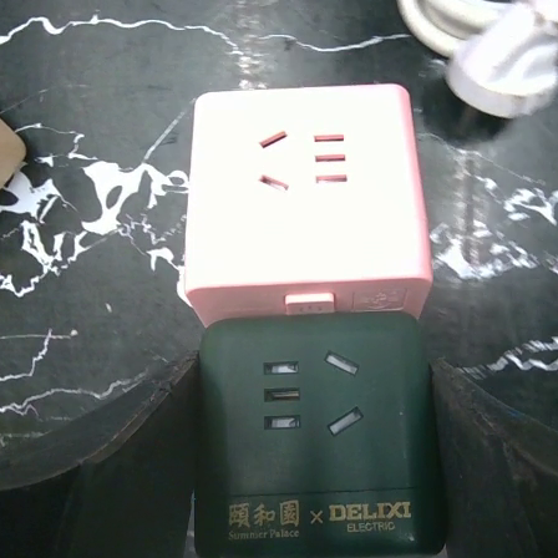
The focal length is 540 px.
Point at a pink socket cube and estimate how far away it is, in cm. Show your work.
Pixel: (305, 242)
Opposite edges: (187, 210), (422, 198)
Size in the image = sqrt((422 - 187)^2 + (210 - 198)^2) = 235 px
Physical size ≈ 5.7 cm
Distance from the camera = focal length * physical size / size in the image = 540 * 5.7 / 235 = 13.1 cm
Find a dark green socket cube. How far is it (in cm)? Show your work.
Pixel: (320, 485)
Opposite edges: (203, 443), (434, 434)
Size in the image = sqrt((434 - 203)^2 + (443 - 434)^2) = 231 px
Physical size ≈ 5.2 cm
Distance from the camera = focal length * physical size / size in the image = 540 * 5.2 / 231 = 12.2 cm
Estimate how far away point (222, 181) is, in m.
0.133
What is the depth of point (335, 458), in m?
0.117
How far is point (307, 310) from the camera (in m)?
0.133
